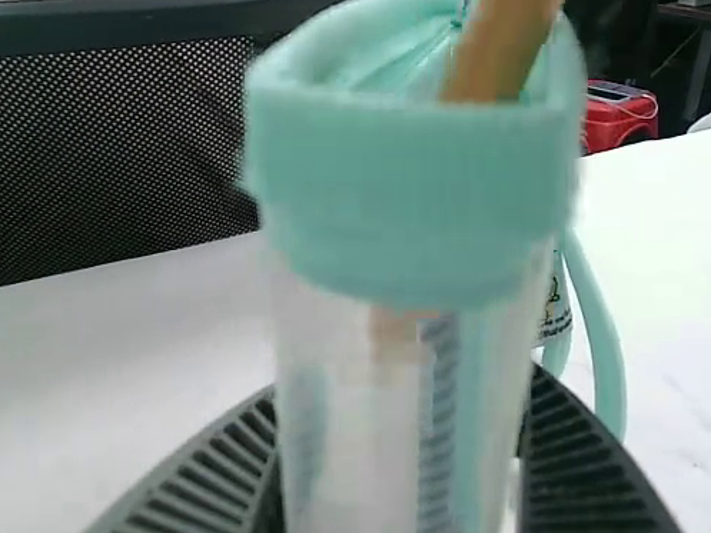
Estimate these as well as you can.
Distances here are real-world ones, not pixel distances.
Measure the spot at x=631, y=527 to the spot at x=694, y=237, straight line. 41.9 centimetres
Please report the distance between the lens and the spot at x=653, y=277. 41.0 centimetres
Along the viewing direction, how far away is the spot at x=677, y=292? 39.4 centimetres
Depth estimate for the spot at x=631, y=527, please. 8.5 centimetres
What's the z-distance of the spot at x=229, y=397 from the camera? 33.6 centimetres
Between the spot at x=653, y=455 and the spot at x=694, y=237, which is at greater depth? the spot at x=694, y=237
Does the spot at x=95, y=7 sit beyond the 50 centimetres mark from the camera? no
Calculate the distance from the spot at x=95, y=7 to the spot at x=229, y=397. 22.1 centimetres
